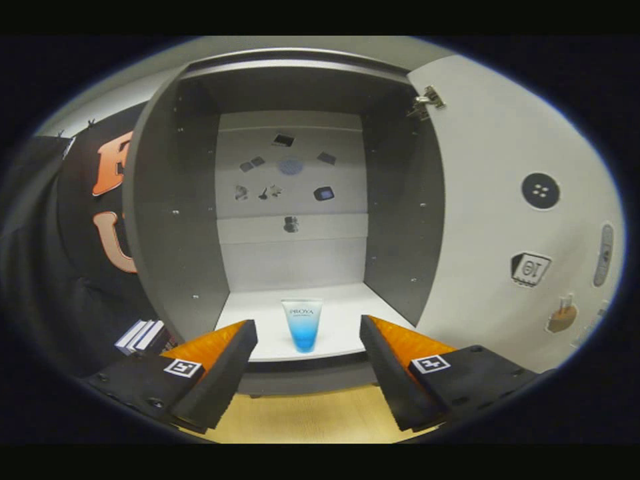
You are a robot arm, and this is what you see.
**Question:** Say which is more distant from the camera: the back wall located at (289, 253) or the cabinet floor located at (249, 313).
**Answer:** The back wall, by depth.

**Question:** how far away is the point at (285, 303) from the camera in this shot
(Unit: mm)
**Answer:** It's about 280 millimetres away.

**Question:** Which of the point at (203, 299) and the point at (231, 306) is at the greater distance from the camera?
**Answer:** Looks like the point at (231, 306).

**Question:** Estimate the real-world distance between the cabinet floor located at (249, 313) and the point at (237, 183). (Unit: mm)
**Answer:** roughly 354 millimetres

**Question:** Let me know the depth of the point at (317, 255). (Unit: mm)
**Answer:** It's roughly 566 millimetres from the lens.

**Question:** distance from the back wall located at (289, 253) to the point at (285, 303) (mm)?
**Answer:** About 279 millimetres apart.

